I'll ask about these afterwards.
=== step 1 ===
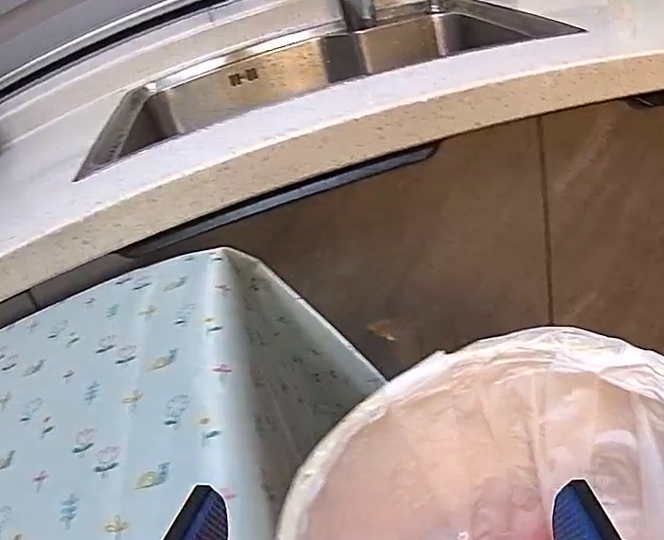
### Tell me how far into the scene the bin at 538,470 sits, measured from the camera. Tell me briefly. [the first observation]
About 14.2 inches from the camera.

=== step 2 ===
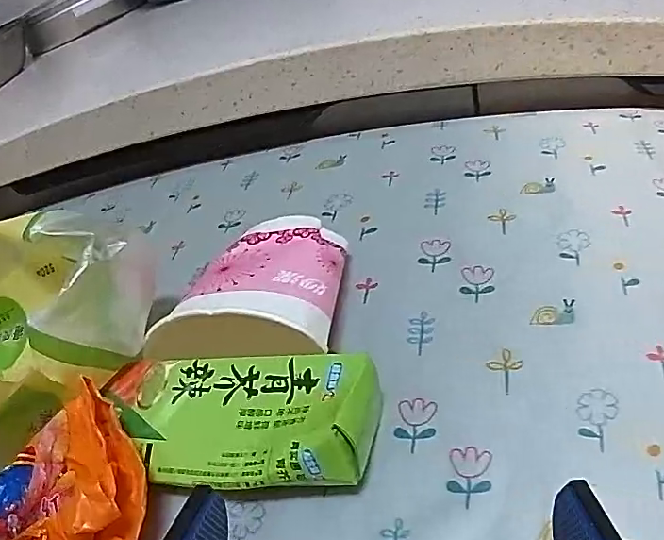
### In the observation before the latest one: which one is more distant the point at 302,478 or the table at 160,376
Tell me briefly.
Probably the table at 160,376.

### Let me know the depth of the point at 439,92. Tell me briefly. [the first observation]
Depth: 18.8 inches.

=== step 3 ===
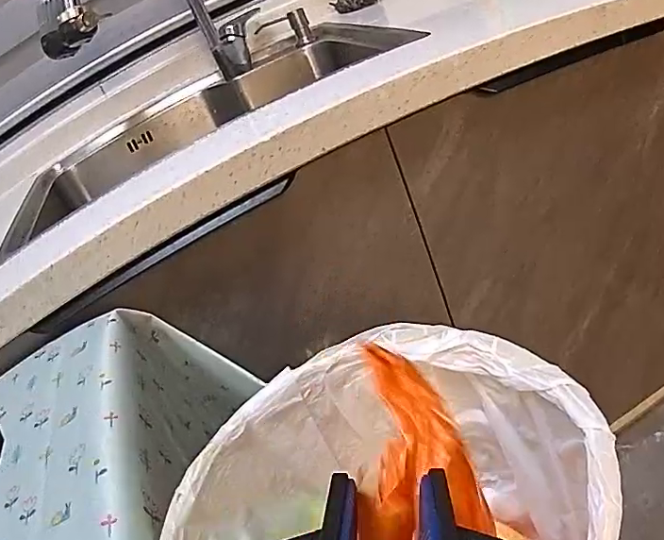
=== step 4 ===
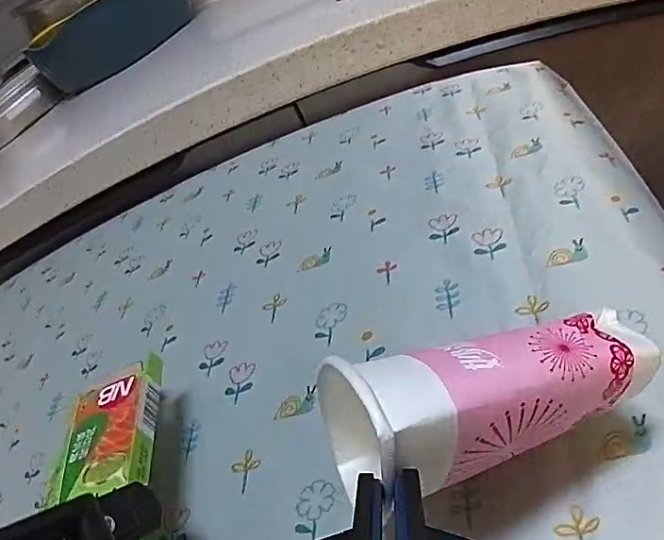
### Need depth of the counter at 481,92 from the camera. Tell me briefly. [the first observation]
I'd estimate 18.9 inches.

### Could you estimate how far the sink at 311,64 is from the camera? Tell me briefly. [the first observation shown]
Maybe 36.0 inches.

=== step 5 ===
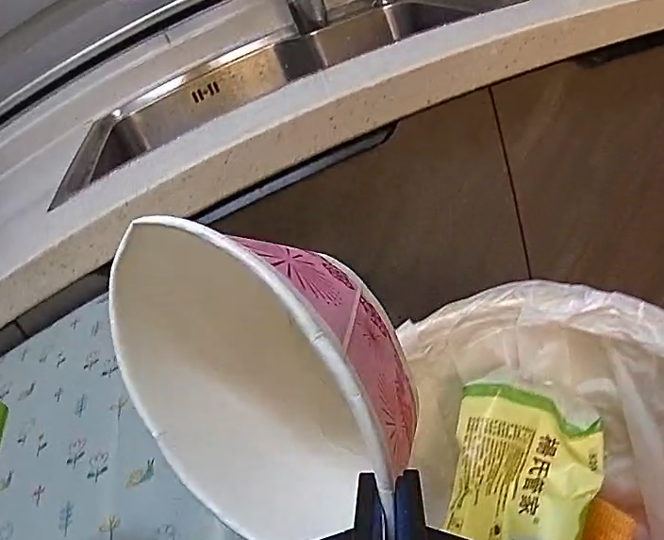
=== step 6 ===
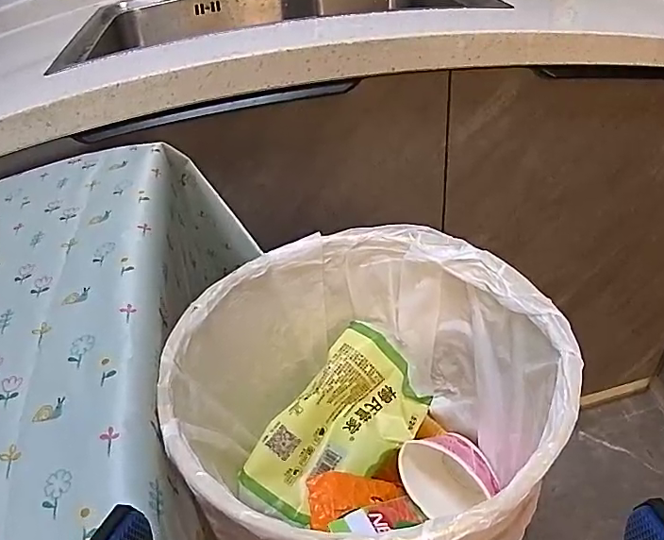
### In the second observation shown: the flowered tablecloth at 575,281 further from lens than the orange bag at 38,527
Yes.

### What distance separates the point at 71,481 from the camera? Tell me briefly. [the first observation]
It's roughly 11.9 inches from the lens.

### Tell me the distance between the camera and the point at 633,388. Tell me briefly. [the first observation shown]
Looks like 11.4 inches.

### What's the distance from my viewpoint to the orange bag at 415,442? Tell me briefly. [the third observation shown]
Maybe 4.6 inches.

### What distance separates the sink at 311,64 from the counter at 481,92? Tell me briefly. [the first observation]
roughly 19.6 inches

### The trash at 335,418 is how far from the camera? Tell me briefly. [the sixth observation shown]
16.5 inches or so.

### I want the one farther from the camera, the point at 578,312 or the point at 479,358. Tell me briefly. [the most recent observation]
The point at 578,312 is more distant.

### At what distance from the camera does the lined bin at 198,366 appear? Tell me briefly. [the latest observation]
The lined bin at 198,366 sits about 14.7 inches away.

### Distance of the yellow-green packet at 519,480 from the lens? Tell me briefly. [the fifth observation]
11.9 inches or so.

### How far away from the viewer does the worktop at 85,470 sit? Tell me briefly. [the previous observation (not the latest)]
12.5 inches or so.

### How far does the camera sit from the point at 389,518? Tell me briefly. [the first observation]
Roughly 13.4 inches.

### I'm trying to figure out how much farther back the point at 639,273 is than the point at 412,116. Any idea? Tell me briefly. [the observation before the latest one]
It's 7.0 inches farther away.

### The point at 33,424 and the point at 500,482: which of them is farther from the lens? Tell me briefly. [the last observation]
The point at 500,482 is further away.

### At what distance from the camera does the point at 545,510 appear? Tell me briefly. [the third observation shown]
I'd estimate 13.6 inches.

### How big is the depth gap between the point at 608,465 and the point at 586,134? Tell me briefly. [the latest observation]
Roughly 12.2 inches farther from the camera.

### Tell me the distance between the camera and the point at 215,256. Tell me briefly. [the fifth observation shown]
5.0 inches.

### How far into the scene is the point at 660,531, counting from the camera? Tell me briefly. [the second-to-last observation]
Its depth is about 12.6 inches.

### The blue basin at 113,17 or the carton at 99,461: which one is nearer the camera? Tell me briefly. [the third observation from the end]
The carton is in front.

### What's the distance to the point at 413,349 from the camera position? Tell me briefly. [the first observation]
About 24.8 inches.

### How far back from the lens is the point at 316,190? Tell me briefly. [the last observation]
26.3 inches from the camera.

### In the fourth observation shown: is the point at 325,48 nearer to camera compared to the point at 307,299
No.

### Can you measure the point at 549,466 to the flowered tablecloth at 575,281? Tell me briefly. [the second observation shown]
About 3.7 inches, straight-line.

